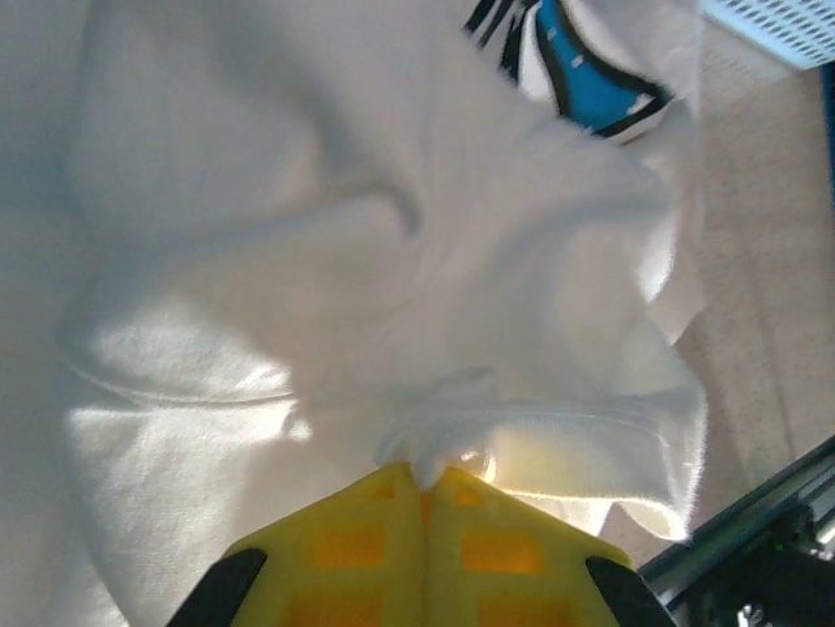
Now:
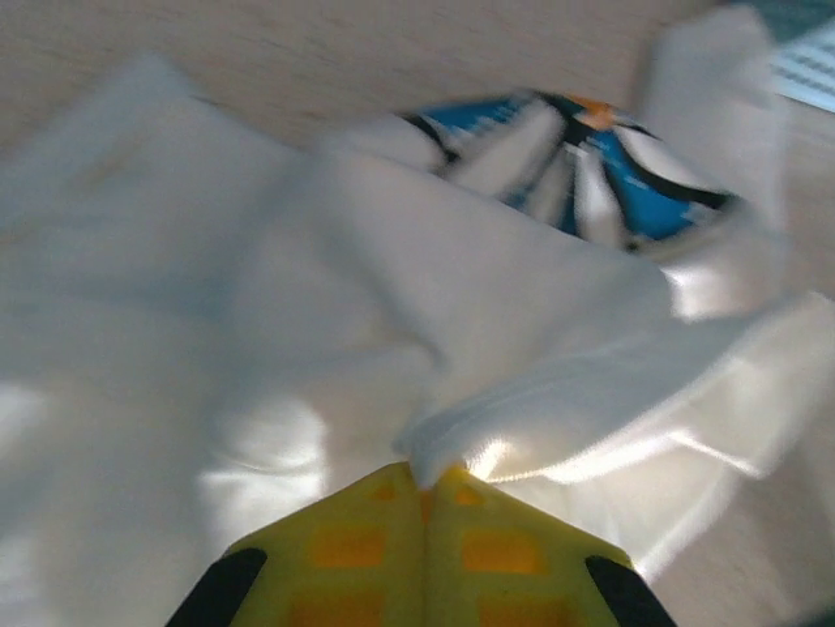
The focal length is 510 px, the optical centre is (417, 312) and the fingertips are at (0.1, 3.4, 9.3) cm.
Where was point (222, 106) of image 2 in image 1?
out of view
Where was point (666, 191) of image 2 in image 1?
[608, 73]
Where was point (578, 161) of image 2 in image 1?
[523, 21]
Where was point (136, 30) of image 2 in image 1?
out of view
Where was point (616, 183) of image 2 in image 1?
[555, 58]
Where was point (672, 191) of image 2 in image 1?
[615, 74]
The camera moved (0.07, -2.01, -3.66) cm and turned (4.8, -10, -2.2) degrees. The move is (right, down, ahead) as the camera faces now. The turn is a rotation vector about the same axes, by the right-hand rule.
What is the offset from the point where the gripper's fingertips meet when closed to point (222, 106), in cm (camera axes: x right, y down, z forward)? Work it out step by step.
In image 1: out of view, so can't triangulate
Estimated depth ~ 22.4 cm
Right of the camera ~ -8.7 cm
Down from the camera ~ -9.2 cm
From the fingertips = (right, down, depth) - fingertips = (-8.7, -9.2, 22.4) - (0.1, 3.4, 9.3) = (-8.8, -12.6, 13.1) cm
Between the fingers? no
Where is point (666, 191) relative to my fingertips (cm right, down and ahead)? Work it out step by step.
In image 1: (608, 73)
Lens distortion: small
Corrected for the turn = (608, 73) rotated by (-4.8, 10, 2.2) degrees = (717, 115)
Shift in y = 115 - 191 = -76 px
Pixels from centre = 115 - 312 = -197 px
Depth = (focal length * move down - pixels from centre * move ahead) / shift = (510 * (-2.01) - (-197) * (-3.66)) / (-76) = (-1025.1 - 721.02) / (-76) = -1746.12 / (-76) = 23.0 cm
Right of the camera = (x - centre x) * depth / focal length = (666 - 417) * 23.0 / 510 = 11.2 cm
Down from the camera = (y - centre y) * depth / focal length = (191 - 312) * 23.0 / 510 = -5.5 cm
From the fingertips = (right, down, depth) - fingertips = (11.2, -5.5, 23.0) - (0.1, 3.4, 9.3) = (11.1, -8.9, 13.7) cm
Between the fingers? no
